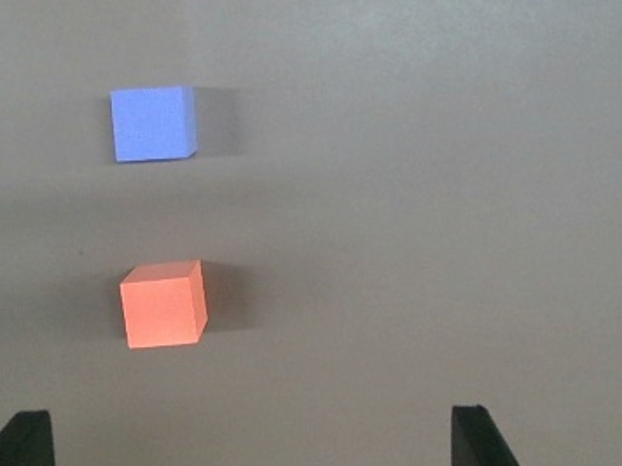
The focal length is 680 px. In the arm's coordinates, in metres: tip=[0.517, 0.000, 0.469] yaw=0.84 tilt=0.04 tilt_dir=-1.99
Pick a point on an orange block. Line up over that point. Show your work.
Orange block: at (163, 294)
Going straight down, the gripper lands at: (301, 172)
Gap right in the picture ≈ -0.122 m
Gap up in the picture ≈ -0.100 m
Picture right, in the arm's axes = (cos(yaw), sin(yaw)) = (cos(0.84), sin(0.84)) = (0.667, 0.745)
Picture up, in the arm's axes = (-sin(yaw), cos(yaw)) = (-0.745, 0.667)
Move = gap right × picture right + gap up × picture up = -0.122 × (0.667, 0.745) + (-0.100) × (-0.745, 0.667) = (-0.007, -0.158) m
Target = tip + move = (0.517, 0.000) + (-0.007, -0.158) = (0.510, -0.158) m
Length of the move = √((-0.007)² + (-0.158)²) = 0.158 m
Lined up before moving (within 0.02 m)? 0.158 ≥ 0.02, so no
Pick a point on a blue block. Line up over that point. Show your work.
Blue block: at (156, 117)
Going straight down, the gripper lands at: (301, 172)
Gap right in the picture ≈ -0.119 m
Gap up in the picture ≈ 0.056 m
Picture right, in the arm's axes = (cos(yaw), sin(yaw)) = (cos(0.84), sin(0.84)) = (0.667, 0.745)
Picture up, in the arm's axes = (-sin(yaw), cos(yaw)) = (-0.745, 0.667)
Move = gap right × picture right + gap up × picture up = -0.119 × (0.667, 0.745) + 0.056 × (-0.745, 0.667) = (-0.121, -0.051) m
Target = tip + move = (0.517, 0.000) + (-0.121, -0.051) = (0.396, -0.051) m
Length of the move = √((-0.121)² + (-0.051)²) = 0.131 m
Lined up before moving (within 0.02 m)? 0.131 ≥ 0.02, so no
